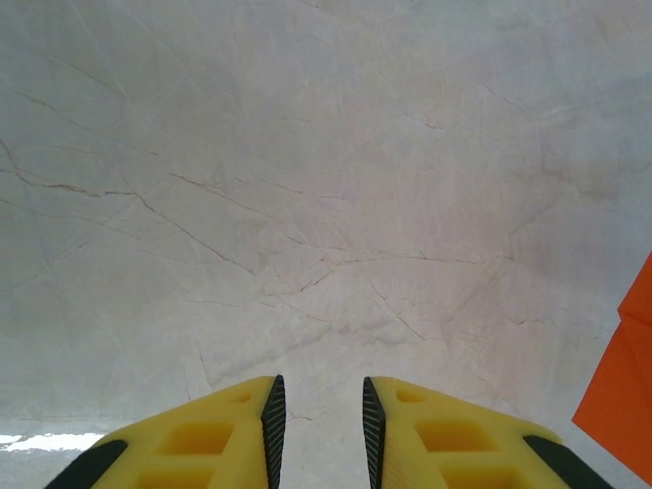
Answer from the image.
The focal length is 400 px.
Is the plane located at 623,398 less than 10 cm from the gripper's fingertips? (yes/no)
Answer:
no
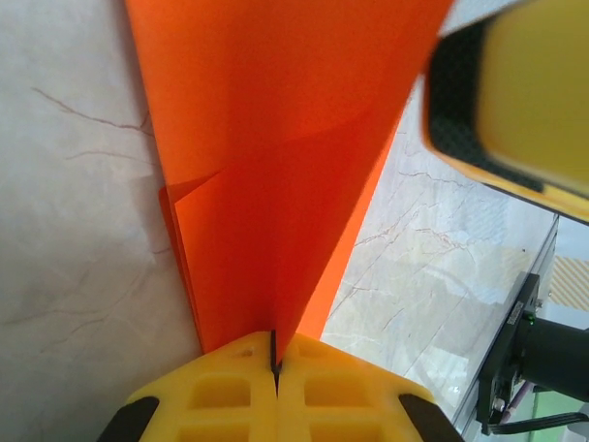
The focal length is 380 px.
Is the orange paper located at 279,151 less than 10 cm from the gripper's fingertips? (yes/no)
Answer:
yes
